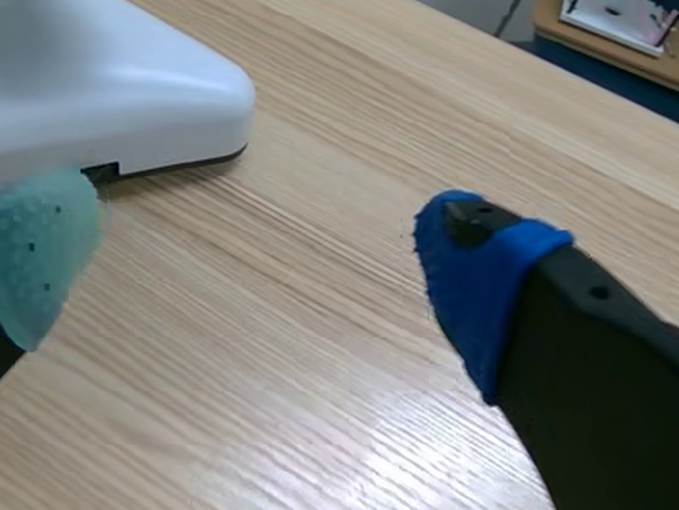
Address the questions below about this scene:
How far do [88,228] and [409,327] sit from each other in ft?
0.581

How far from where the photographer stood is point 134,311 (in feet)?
0.853

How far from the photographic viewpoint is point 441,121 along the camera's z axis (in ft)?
1.187

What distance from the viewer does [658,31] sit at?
968 mm

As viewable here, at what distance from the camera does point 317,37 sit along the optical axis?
38.1cm

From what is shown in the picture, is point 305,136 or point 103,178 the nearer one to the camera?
point 103,178

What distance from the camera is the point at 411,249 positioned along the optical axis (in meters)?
0.308

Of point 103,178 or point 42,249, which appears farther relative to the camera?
point 103,178

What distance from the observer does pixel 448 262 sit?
0.122 m

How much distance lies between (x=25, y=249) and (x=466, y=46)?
0.347m

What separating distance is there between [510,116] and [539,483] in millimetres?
203

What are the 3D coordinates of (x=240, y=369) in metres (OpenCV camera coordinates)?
(-0.039, 0.044, 0.258)

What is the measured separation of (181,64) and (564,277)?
0.220 metres

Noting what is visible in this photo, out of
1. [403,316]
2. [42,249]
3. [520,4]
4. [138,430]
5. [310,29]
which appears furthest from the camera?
[520,4]

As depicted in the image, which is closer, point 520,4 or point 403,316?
point 403,316

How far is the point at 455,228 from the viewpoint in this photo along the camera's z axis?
117 mm

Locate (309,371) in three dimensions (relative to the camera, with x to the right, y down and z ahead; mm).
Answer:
(-12, 46, 264)

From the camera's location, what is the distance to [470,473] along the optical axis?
256 mm

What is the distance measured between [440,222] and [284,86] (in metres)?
0.248

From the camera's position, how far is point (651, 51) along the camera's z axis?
94.6 centimetres

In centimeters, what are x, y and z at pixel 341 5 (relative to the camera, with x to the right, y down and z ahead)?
(0.1, -15.7, 40.3)

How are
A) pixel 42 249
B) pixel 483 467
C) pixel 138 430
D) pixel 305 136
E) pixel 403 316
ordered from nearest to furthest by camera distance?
1. pixel 42 249
2. pixel 138 430
3. pixel 483 467
4. pixel 403 316
5. pixel 305 136
